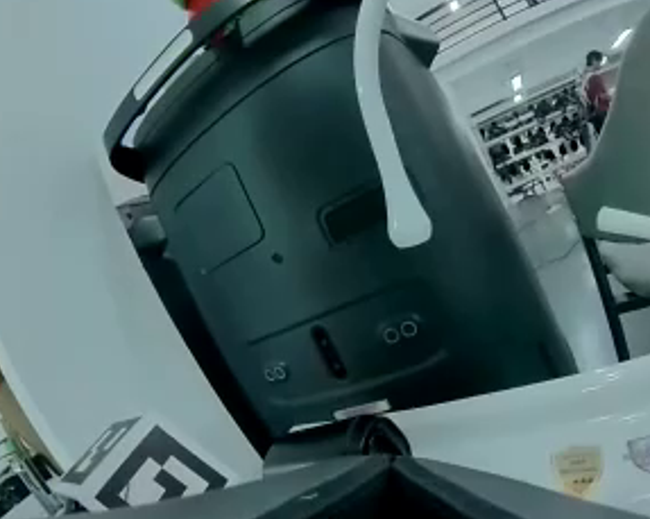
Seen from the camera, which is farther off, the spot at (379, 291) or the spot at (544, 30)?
The spot at (544, 30)
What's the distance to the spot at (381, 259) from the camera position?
42.5 centimeters
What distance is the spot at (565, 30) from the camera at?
417.6 centimeters
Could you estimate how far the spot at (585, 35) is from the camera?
402.5 centimeters
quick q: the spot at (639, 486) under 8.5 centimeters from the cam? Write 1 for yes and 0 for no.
0
